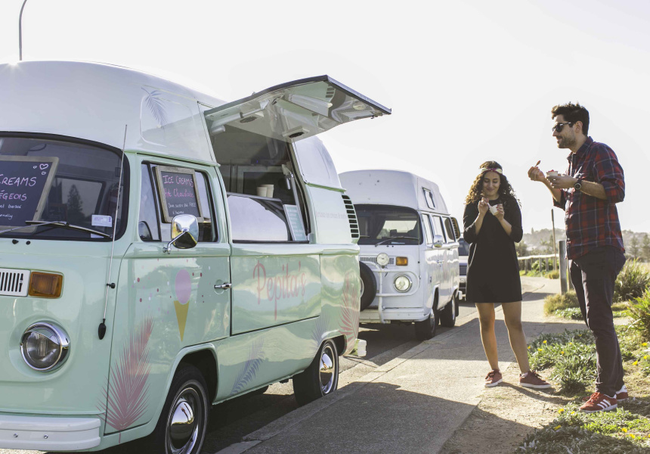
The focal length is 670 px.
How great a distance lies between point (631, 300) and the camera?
12984mm

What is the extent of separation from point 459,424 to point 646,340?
333 centimetres

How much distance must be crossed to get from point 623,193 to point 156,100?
349cm

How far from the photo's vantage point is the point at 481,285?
6.39m

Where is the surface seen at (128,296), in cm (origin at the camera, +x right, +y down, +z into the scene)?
(-112, 40, 384)

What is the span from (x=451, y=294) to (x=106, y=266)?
10185 millimetres

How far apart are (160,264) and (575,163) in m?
3.42

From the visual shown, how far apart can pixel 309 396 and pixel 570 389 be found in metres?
2.39

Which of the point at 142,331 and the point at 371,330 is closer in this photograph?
the point at 142,331

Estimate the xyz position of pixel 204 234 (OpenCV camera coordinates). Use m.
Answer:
(-0.85, 0.06, 4.74)

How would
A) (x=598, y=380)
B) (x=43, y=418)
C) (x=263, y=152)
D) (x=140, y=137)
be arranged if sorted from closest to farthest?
(x=43, y=418), (x=140, y=137), (x=598, y=380), (x=263, y=152)

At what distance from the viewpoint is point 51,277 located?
145 inches

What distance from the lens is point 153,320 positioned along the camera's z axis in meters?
4.03

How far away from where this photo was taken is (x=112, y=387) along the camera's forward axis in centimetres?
375

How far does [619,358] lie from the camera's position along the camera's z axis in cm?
518

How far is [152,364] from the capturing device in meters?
4.01

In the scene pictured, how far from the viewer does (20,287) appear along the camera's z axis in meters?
3.67

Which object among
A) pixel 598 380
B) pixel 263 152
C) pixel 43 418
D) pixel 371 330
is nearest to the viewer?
pixel 43 418

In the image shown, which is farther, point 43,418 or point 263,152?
point 263,152

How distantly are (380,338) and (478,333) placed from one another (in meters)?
1.65

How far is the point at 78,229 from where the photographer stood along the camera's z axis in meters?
3.85

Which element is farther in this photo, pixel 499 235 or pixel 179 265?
pixel 499 235

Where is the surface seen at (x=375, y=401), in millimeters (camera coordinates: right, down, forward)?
(448, 1552, 5992)
